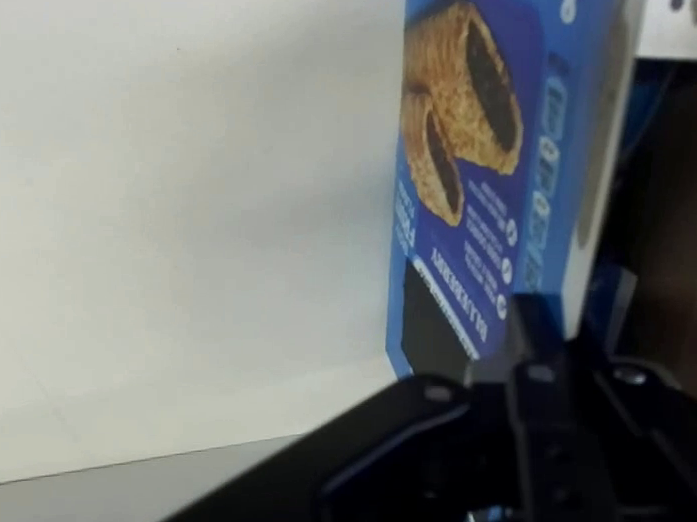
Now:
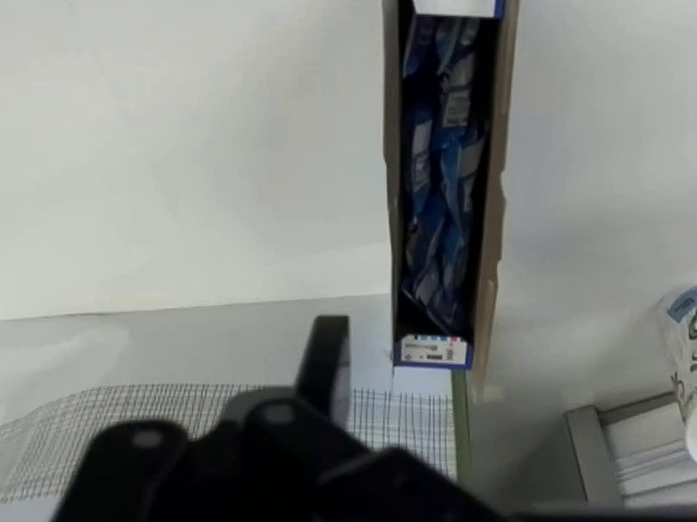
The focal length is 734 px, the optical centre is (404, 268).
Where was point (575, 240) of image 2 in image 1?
hidden
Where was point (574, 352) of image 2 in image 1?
hidden
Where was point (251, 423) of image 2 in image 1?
on the gripper
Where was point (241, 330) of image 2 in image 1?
[131, 515]
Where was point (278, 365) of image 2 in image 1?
out of view
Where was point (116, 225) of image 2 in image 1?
out of view
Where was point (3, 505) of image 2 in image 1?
out of view
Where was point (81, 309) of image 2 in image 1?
out of view
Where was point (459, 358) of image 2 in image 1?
out of view
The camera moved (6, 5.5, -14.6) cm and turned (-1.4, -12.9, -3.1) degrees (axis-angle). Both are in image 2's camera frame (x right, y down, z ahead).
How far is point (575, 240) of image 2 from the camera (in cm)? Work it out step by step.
Same point in image 1: hidden, so can't triangulate
Depth by eye ≈ 49.2 cm
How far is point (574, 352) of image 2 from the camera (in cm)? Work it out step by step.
Same point in image 1: hidden, so can't triangulate
Depth by eye ≈ 54.7 cm
